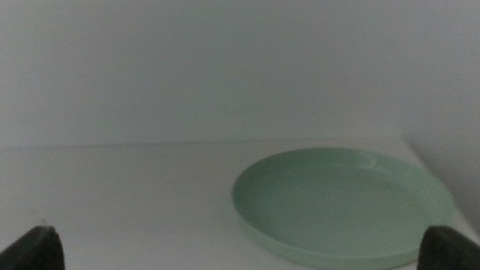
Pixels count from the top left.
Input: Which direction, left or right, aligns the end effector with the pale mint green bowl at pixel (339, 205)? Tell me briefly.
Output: Right, judging by the image.
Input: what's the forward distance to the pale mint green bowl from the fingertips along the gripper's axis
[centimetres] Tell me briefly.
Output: 36.4 cm.
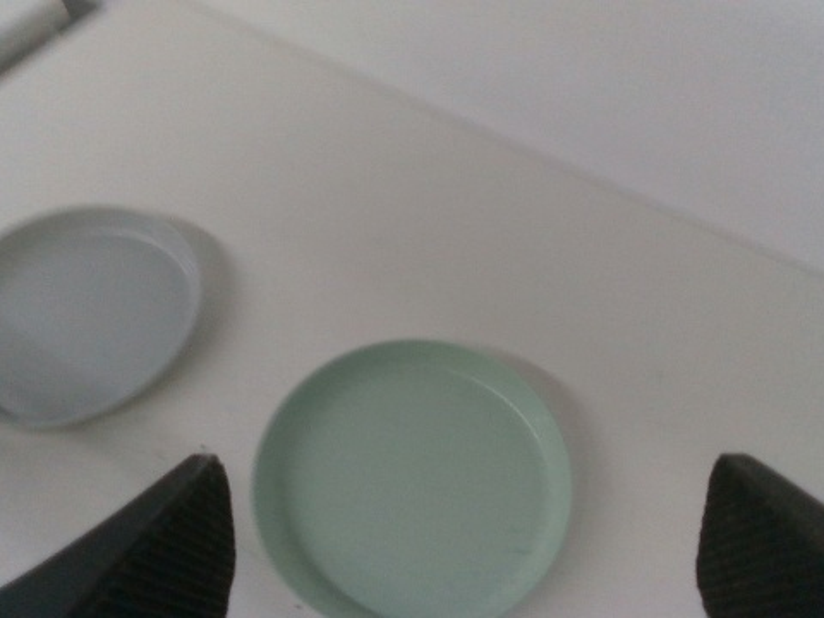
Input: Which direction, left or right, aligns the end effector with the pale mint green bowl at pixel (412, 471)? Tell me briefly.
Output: Left, judging by the image.
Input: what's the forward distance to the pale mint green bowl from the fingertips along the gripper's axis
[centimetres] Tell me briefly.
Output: 31.2 cm.
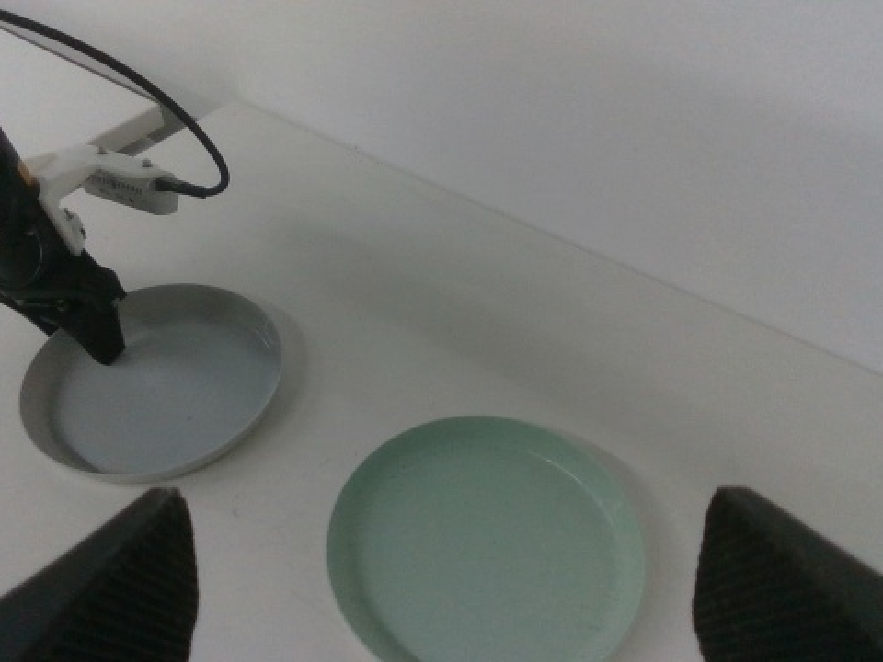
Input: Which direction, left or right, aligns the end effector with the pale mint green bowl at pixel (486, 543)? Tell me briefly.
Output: Right, judging by the image.
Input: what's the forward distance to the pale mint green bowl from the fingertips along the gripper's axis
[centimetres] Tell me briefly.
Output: 33.6 cm.
